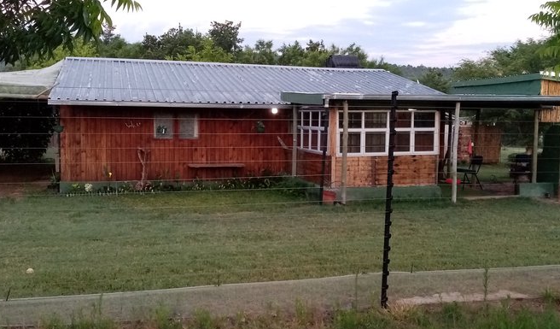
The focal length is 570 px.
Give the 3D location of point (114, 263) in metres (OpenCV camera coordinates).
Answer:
(-2.07, 1.24, 7.10)

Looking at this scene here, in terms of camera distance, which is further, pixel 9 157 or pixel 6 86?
pixel 9 157

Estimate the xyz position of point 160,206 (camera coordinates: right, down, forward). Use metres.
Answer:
(-2.63, 0.92, 12.41)

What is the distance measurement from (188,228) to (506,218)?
6.39 metres

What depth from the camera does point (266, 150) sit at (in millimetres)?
16671

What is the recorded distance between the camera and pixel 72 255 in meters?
7.58

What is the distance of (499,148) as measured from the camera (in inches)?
877

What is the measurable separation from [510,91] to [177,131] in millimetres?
13245

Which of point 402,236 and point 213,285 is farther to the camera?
point 402,236

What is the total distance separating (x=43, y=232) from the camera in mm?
9150

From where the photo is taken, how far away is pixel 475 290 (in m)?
5.61

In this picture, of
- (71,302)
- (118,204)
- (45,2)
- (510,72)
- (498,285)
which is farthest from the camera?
(510,72)

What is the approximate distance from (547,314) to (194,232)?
19.0 ft

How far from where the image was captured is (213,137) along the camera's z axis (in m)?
16.3

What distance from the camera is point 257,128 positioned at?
16.5m

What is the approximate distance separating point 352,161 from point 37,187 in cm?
831

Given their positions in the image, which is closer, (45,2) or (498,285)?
(45,2)

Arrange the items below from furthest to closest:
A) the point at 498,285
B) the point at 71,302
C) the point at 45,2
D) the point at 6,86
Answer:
the point at 6,86 → the point at 498,285 → the point at 71,302 → the point at 45,2

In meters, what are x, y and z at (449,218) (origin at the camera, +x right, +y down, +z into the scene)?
(3.39, 1.07, 11.30)

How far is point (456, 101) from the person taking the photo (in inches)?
535

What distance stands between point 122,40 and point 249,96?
3526cm

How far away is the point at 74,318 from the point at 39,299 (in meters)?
0.57

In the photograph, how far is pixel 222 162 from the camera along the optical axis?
16.4 m
